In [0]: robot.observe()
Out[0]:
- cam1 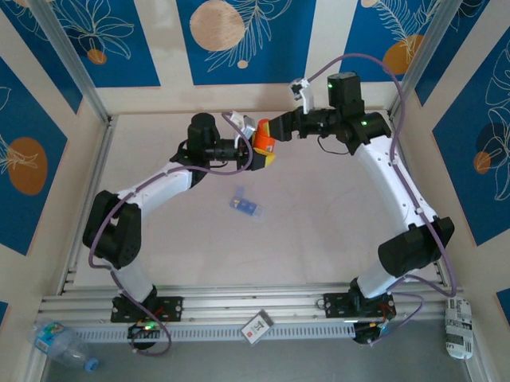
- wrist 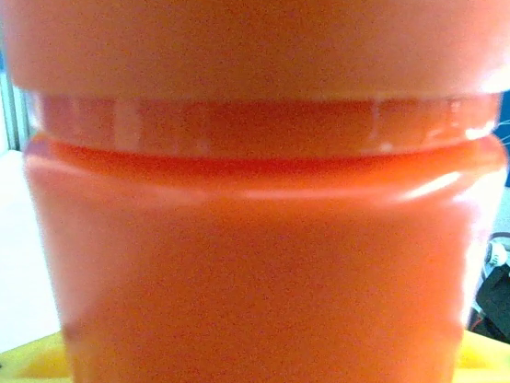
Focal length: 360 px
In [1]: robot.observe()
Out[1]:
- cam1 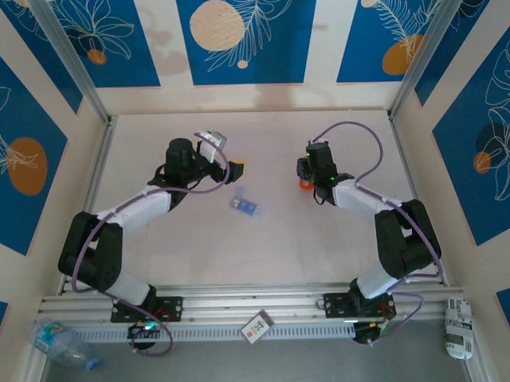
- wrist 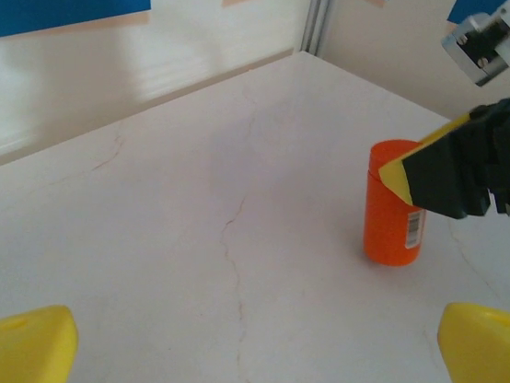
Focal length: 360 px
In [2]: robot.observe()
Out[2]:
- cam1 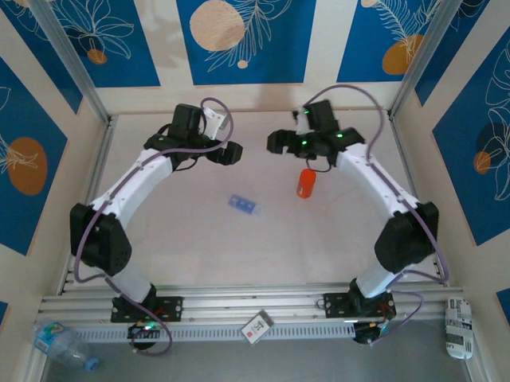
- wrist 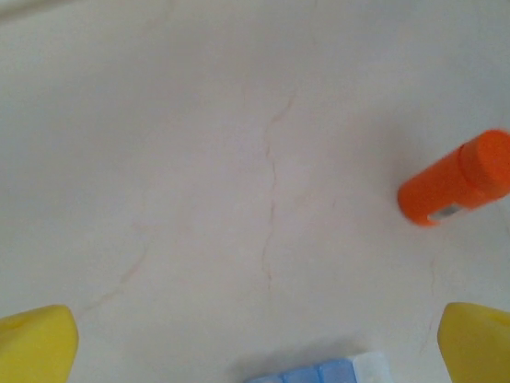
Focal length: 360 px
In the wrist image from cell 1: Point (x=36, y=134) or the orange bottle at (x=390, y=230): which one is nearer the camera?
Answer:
orange bottle at (x=390, y=230)
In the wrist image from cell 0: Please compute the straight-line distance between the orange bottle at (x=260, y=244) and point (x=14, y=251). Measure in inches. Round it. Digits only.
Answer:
20
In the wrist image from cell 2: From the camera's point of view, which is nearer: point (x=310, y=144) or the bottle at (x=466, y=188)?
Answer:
bottle at (x=466, y=188)
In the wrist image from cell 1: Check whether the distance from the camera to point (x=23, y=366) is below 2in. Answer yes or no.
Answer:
no
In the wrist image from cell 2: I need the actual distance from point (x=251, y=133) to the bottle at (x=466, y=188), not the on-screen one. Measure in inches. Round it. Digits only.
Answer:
8
